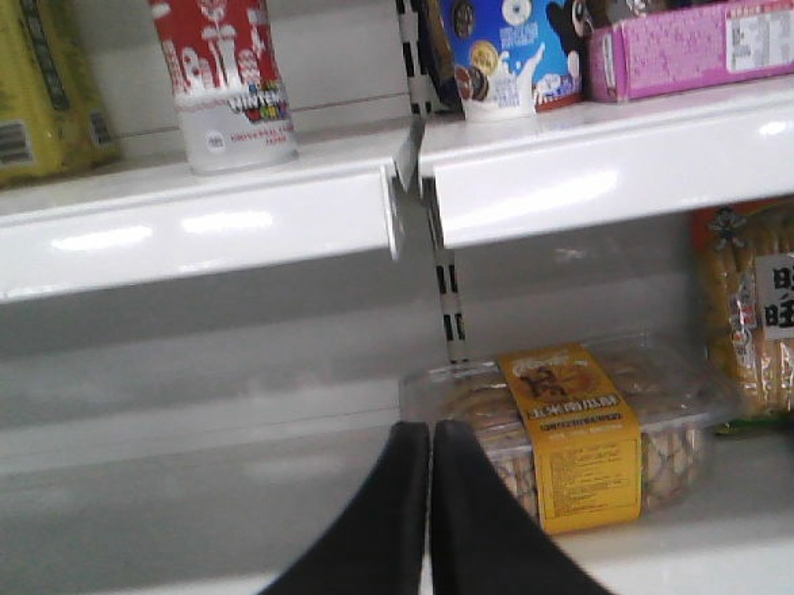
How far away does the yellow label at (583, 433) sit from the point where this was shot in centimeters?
44.6
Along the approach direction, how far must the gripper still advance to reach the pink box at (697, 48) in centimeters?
22.8
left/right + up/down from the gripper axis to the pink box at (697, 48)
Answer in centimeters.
right by 12.3; up by 7.0
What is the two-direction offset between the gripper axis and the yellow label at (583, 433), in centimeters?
right by 10.2; down by 17.0
